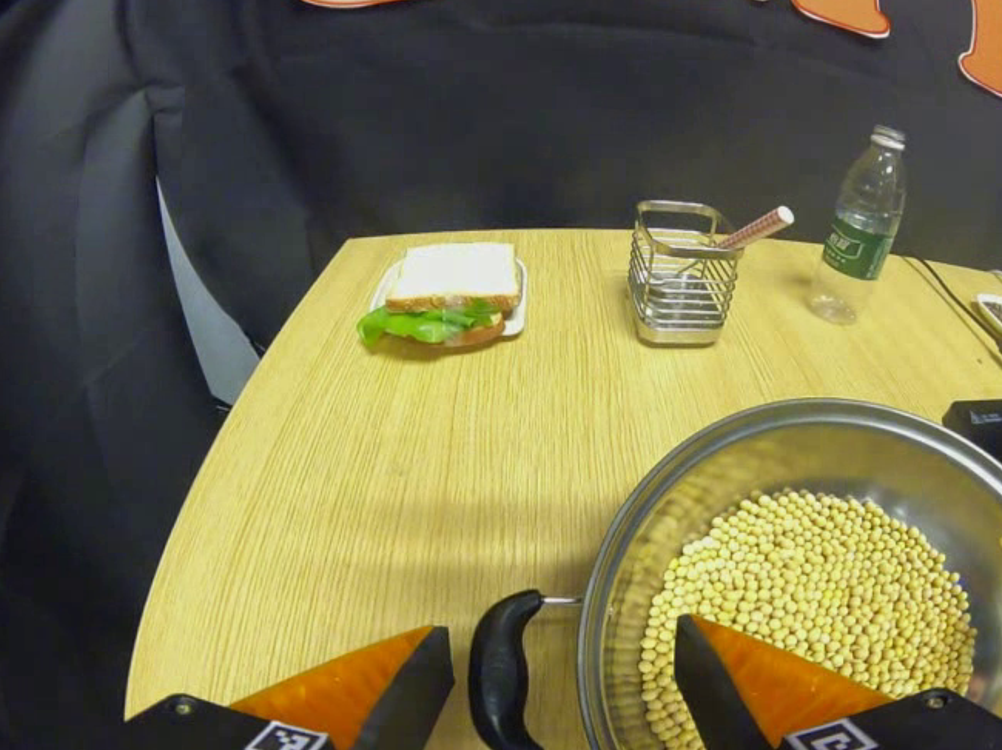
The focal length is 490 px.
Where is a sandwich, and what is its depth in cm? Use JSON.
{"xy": [452, 294], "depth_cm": 31.6}
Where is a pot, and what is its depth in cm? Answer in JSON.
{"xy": [850, 448], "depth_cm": 21.2}
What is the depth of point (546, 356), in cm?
33.5
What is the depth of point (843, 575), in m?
0.20
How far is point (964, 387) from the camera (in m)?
0.32
